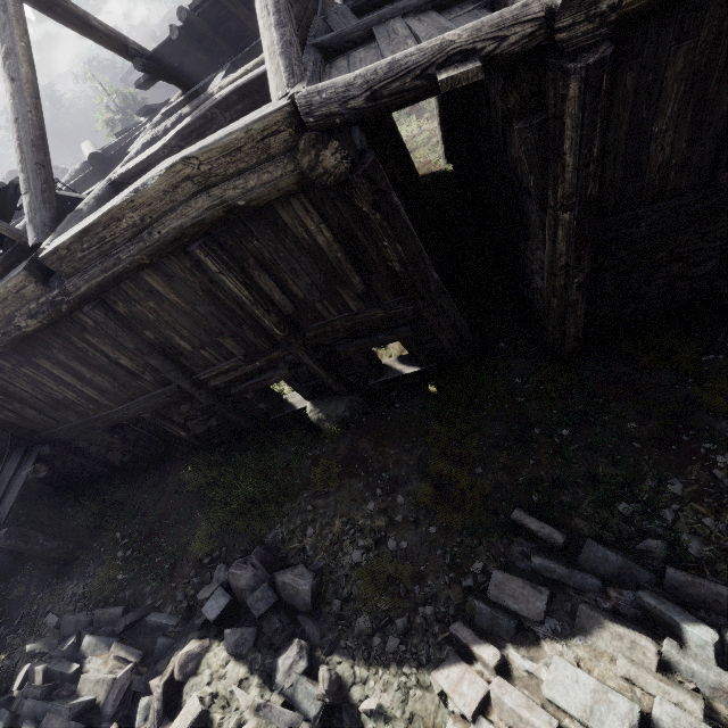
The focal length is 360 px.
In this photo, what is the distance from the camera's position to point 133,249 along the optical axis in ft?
16.4

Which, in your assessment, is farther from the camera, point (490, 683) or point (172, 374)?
point (172, 374)

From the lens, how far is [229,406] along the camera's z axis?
771 centimetres

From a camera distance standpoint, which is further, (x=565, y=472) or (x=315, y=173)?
(x=565, y=472)

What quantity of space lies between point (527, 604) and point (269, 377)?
210 inches

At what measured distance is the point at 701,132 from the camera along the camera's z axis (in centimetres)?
408

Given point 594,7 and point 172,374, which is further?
point 172,374

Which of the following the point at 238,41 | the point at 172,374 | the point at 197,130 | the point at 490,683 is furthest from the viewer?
the point at 238,41

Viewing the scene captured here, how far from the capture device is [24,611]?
8.27 metres

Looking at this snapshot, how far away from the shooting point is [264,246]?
5.08 meters

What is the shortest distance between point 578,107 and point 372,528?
6026 mm

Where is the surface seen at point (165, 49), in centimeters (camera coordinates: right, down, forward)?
(-491, -778, 901)

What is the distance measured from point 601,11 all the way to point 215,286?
5.33 metres

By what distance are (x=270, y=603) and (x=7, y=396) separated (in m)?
6.87

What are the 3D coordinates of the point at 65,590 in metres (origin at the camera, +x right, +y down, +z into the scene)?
(-6.60, 5.02, 8.05)

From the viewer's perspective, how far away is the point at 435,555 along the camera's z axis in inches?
208

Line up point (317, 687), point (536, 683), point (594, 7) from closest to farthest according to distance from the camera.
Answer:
point (594, 7) → point (536, 683) → point (317, 687)

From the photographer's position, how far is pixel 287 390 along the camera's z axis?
349 inches

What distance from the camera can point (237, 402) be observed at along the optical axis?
771cm

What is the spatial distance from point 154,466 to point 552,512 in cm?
935

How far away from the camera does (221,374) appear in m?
7.01

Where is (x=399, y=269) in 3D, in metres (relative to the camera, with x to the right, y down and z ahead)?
(0.52, -1.37, 5.24)

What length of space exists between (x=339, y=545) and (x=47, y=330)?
20.2 ft
